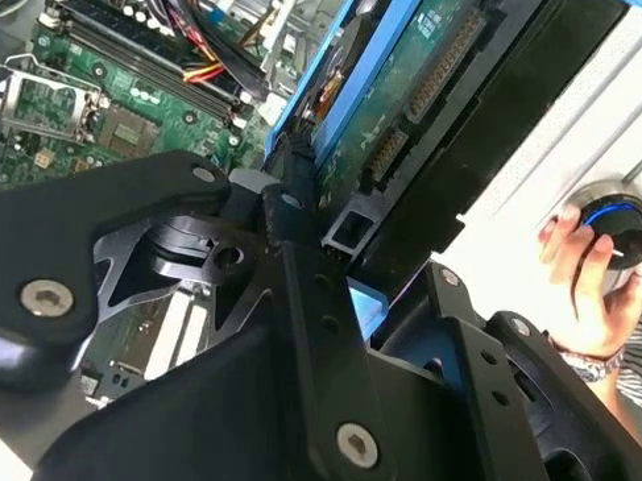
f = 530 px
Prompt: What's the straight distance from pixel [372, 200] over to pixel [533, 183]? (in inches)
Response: approximately 15.1 inches

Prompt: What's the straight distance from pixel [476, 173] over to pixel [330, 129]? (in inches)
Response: approximately 1.9 inches

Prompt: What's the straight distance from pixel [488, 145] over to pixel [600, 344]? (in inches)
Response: approximately 17.6 inches

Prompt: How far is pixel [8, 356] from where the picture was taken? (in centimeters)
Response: approximately 6.0 centimeters

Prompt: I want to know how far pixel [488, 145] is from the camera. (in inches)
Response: approximately 4.4 inches

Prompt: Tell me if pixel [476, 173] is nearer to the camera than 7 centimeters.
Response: nope

